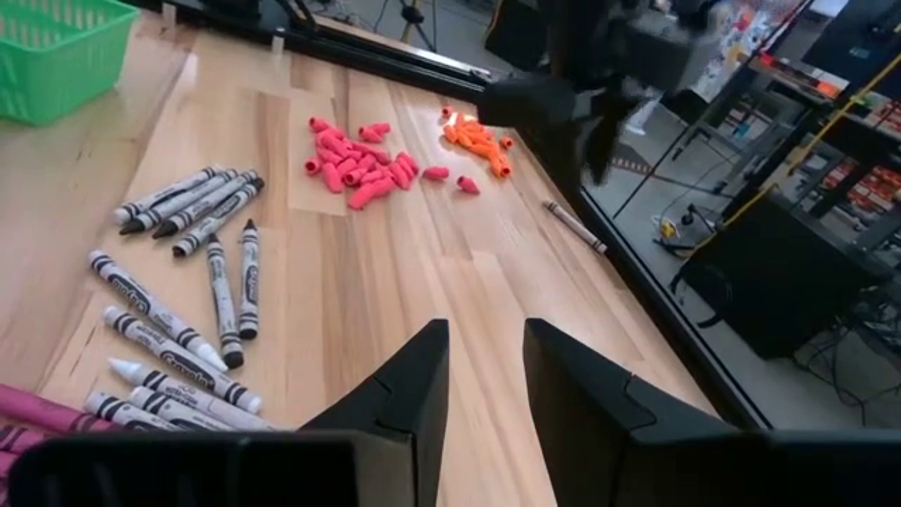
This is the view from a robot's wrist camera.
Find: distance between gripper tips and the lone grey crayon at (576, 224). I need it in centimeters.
36.4
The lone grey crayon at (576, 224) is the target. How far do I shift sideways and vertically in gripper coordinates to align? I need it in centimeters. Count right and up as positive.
11.5, -7.4
